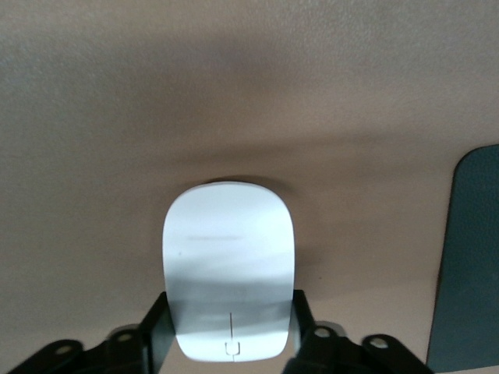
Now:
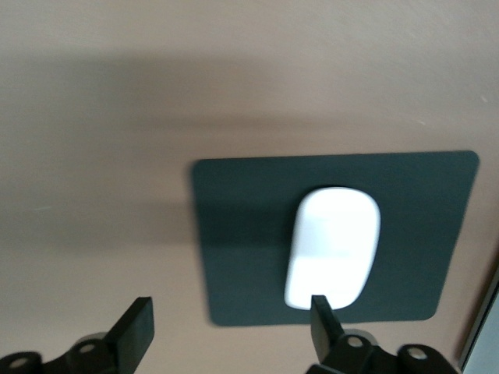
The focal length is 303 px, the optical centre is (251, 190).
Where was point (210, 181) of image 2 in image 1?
[479, 180]
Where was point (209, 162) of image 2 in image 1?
[485, 151]
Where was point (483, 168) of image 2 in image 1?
out of view
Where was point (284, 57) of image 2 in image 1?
out of view
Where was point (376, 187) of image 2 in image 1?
out of view
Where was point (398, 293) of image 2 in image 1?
out of view
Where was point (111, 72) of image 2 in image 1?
[362, 16]
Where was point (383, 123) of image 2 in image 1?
out of view
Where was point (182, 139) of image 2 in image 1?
[453, 120]
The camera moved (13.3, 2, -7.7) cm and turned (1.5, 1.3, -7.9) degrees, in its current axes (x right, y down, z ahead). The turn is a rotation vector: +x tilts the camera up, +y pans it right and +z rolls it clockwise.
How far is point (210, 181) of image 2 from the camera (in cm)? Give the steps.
In image 1: (479, 180)
Lens distortion: small
With the camera's turn undone = (479, 180) rotated by (-1.5, -1.3, 7.9) degrees = (467, 218)
Shift in x = 467 - 210 = 257 px
Pixels from centre = 467 - 251 = 216 px
Depth = (focal length * move right - pixels from centre * move ahead) / shift = (303 * 13.3 - 216 * (-7.7)) / 257 = (4029.9 - (-1663.2)) / 257 = 5693.1 / 257 = 22.2 cm
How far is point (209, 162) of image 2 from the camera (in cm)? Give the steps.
In image 1: (485, 151)
Lens distortion: small
With the camera's turn undone = (485, 151) rotated by (-1.5, -1.3, 7.9) degrees = (476, 191)
Shift in x = 476 - 209 = 267 px
Pixels from centre = 476 - 251 = 225 px
Depth = (focal length * move right - pixels from centre * move ahead) / shift = (303 * 13.3 - 225 * (-7.7)) / 267 = (4029.9 - (-1732.5)) / 267 = 5762.4 / 267 = 21.6 cm
